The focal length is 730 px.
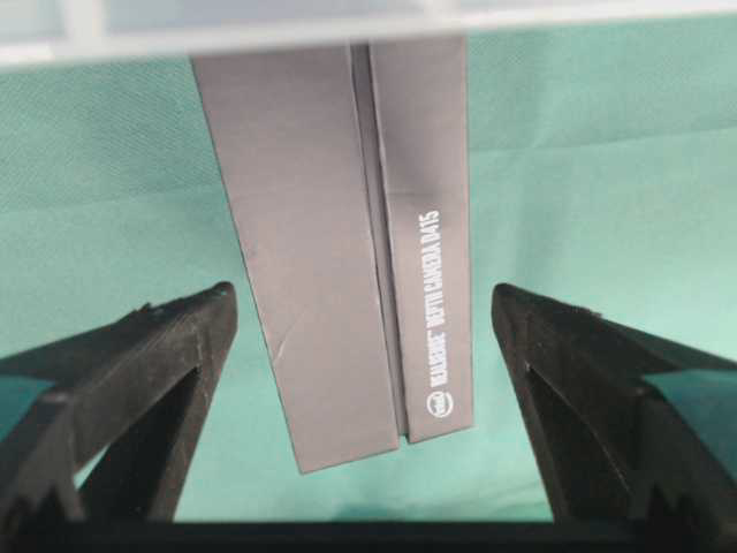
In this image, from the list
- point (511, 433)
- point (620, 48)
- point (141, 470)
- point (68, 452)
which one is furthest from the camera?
point (511, 433)

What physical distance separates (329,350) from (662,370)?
0.097 metres

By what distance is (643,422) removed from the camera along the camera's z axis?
0.096 meters

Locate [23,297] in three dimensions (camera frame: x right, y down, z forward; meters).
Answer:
(-0.117, 0.009, 0.258)

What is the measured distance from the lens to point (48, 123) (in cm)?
22.4

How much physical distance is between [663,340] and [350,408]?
0.100 m

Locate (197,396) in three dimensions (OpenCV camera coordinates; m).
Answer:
(-0.033, 0.026, 0.152)

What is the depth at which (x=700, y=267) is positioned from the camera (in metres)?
0.334

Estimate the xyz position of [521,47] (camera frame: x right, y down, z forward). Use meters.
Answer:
(0.054, -0.074, 0.242)

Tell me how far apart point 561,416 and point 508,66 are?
0.146 metres

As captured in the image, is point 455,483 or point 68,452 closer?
point 68,452

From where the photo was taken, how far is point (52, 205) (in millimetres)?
240

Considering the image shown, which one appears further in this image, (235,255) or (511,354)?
(235,255)

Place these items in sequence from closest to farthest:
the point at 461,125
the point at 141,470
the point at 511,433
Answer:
the point at 141,470
the point at 461,125
the point at 511,433

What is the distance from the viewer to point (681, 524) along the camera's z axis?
87 millimetres

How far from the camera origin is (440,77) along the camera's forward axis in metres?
0.150

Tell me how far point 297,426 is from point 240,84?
0.098 m

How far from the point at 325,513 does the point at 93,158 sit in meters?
0.224

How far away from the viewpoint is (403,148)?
157mm

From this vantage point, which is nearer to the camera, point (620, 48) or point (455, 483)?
point (620, 48)

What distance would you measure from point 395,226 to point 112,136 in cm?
11.2

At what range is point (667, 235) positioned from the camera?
12.37 inches

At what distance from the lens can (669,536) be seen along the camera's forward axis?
0.290 feet
